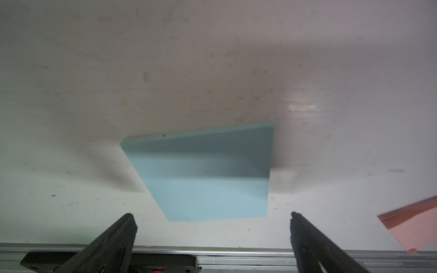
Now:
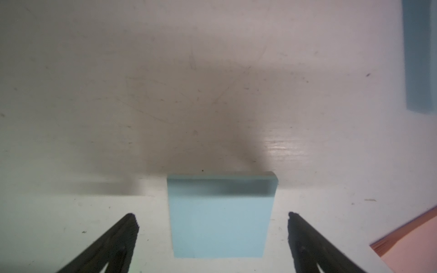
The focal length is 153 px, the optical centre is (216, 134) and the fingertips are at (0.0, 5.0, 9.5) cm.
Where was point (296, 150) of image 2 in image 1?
[304, 104]
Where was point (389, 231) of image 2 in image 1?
[404, 205]
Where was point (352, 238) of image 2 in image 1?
[359, 209]
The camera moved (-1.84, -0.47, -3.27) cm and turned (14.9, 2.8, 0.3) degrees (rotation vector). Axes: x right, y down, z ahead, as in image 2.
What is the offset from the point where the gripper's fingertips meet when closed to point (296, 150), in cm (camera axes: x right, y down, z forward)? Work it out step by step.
In image 1: (304, 104)
Lens distortion: small
Corrected for the turn = (304, 104) rotated by (-14.9, -2.8, -0.3) degrees = (293, 144)
Shift in y = 144 − 150 = -6 px, too small to triangulate
Depth ≈ 10.3 cm
Right of the camera = (x − centre x) × depth / focal length = (296 − 216) × 10.3 / 153 = 5.4 cm
Down from the camera = (y − centre y) × depth / focal length = (150 − 134) × 10.3 / 153 = 1.1 cm
From the fingertips = (right, down, depth) − fingertips = (5.4, 1.1, 10.3) − (0.0, 5.0, 9.5) = (5.4, -3.9, 0.8) cm
Would closing now pinch that exact spot? no
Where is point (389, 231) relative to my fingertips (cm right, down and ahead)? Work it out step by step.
In image 1: (404, 205)
Lens distortion: small
Corrected for the turn = (404, 205) rotated by (-14.9, -2.8, -0.3) degrees = (416, 253)
Shift in x = 416 − 389 = 27 px
Pixels from centre = 416 − 216 = 200 px
Depth = (focal length × move right − pixels from centre × move ahead) / shift = (153 × (-1.84) − 200 × (-3.27)) / 27 = (-281.52 − (-654)) / 27 = 372.48 / 27 = 13.8 cm
Right of the camera ≈ 15.7 cm
Down from the camera ≈ 8.2 cm
From the fingertips = (right, down, depth) − fingertips = (15.7, 8.2, 13.8) − (0.0, 5.0, 9.5) = (15.7, 3.2, 4.3) cm
Would closing now pinch that exact spot? no
